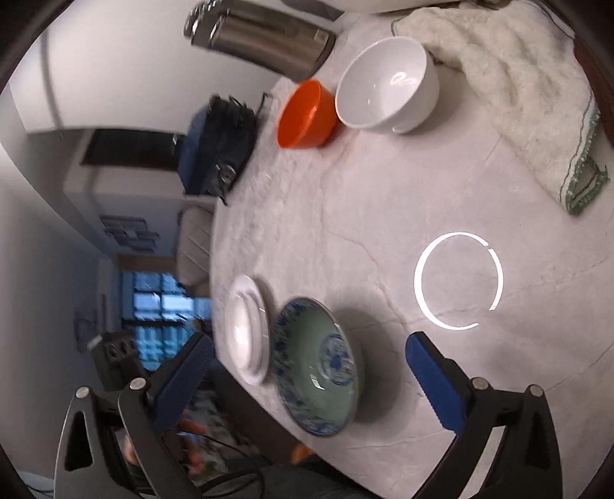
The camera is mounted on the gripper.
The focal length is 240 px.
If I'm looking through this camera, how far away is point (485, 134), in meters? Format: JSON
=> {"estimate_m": 0.117}
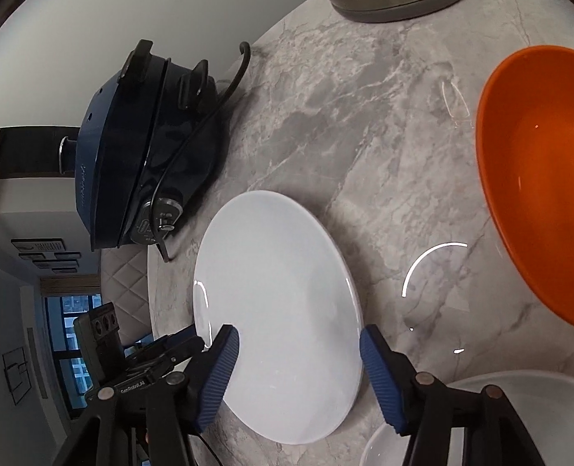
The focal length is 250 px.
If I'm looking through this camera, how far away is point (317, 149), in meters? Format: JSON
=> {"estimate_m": 0.214}
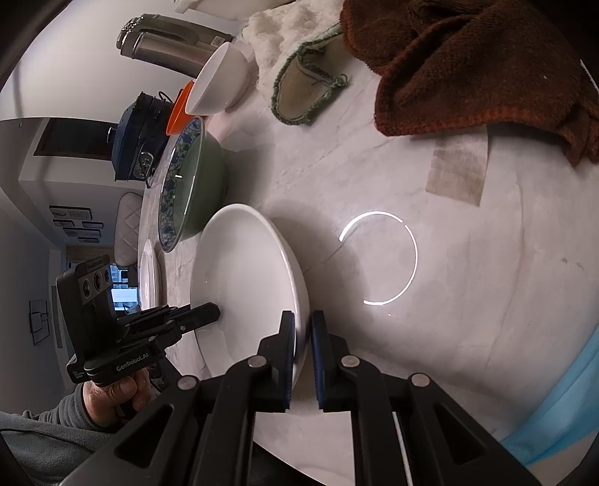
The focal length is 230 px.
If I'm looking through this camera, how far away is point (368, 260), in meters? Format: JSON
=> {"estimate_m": 0.110}
